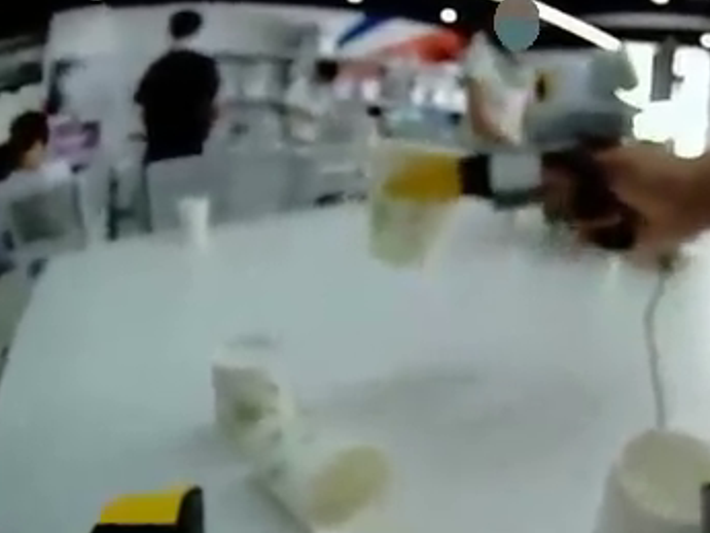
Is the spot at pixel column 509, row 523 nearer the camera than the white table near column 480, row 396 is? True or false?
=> True
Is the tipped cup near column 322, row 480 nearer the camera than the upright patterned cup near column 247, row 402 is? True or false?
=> True
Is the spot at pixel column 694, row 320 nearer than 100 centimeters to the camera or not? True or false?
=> True
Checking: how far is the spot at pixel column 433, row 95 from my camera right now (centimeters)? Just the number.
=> 531.4
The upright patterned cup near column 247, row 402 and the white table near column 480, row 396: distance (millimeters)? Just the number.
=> 219
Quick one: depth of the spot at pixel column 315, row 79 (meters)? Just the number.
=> 4.633
